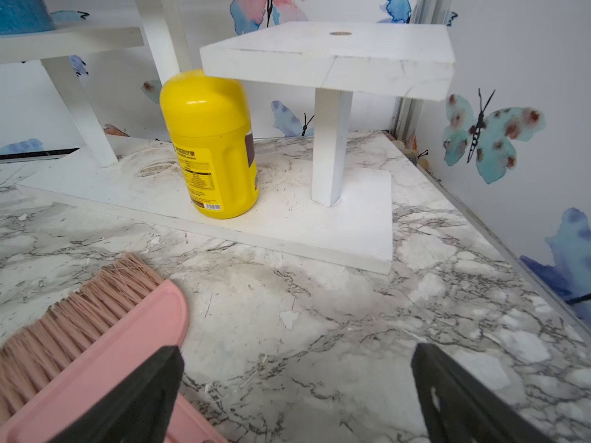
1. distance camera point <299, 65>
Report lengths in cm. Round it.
The depth is 14 cm.
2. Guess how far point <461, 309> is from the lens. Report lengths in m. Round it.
Estimated at 0.20 m.
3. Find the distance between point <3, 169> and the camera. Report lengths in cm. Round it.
Its depth is about 35 cm.
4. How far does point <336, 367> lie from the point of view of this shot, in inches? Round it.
Close to 7 in.
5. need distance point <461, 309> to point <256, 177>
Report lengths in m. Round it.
About 0.21 m apart.
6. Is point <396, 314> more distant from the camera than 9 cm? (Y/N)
Y.
